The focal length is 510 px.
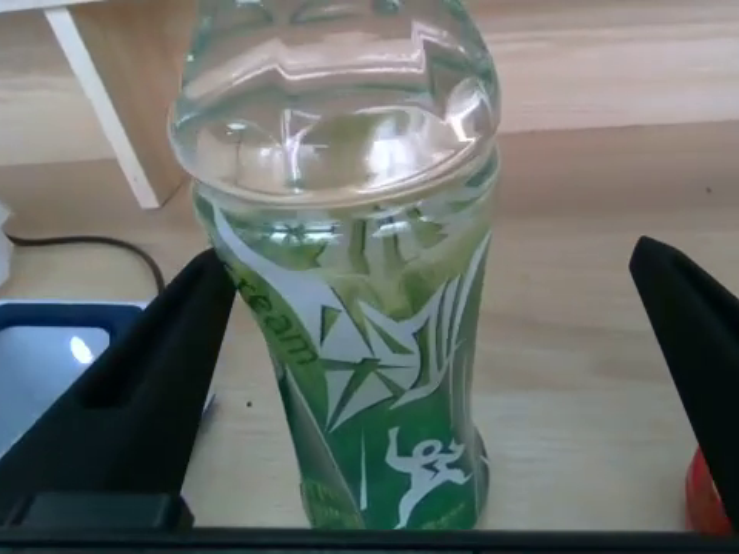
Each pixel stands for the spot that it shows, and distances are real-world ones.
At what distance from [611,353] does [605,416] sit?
1.29 inches

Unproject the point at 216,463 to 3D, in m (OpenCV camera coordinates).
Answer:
(-0.064, 0.079, 0.216)

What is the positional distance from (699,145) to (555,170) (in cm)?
10.2

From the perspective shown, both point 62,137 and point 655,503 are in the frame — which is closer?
point 655,503

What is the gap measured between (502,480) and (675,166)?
24.6 cm

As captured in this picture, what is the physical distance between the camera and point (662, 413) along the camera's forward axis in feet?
0.599

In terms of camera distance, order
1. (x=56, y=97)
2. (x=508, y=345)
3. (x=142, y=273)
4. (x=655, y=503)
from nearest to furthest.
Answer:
1. (x=655, y=503)
2. (x=508, y=345)
3. (x=142, y=273)
4. (x=56, y=97)

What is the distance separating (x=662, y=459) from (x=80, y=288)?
1.044 feet

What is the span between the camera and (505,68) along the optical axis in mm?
366

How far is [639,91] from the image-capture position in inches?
14.05

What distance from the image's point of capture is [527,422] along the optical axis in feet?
0.625

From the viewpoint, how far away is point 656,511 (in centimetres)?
15.8

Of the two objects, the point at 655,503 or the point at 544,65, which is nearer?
the point at 655,503

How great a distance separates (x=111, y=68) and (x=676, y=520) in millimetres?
402

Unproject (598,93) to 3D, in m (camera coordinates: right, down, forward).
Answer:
(0.172, -0.138, 0.364)

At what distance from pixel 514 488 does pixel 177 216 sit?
291 mm

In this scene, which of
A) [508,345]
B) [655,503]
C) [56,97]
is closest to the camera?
[655,503]

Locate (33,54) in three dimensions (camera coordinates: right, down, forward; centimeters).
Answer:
(-27.8, -18.5, 43.3)

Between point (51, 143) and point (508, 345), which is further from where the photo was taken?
point (51, 143)

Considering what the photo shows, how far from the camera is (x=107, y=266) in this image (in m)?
0.327

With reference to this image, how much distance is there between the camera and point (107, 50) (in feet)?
1.141

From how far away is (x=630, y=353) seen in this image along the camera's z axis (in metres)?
0.206

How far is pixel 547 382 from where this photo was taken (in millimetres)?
202
